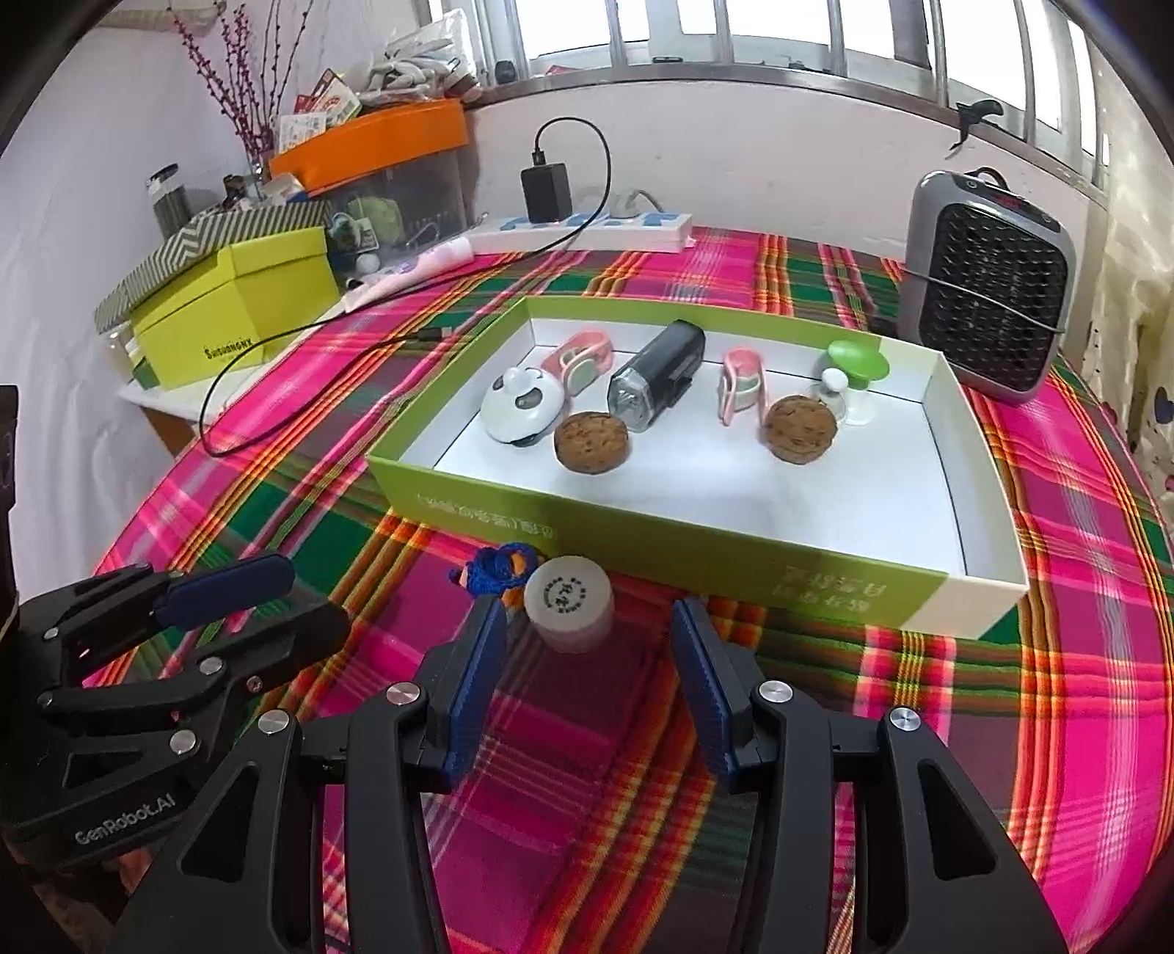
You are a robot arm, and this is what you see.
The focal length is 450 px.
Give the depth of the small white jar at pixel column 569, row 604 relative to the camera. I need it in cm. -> The depth is 12.9 centimetres.
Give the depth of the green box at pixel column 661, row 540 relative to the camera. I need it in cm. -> The depth is 12.9 centimetres.
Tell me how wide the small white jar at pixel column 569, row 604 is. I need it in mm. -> Roughly 27 millimetres.
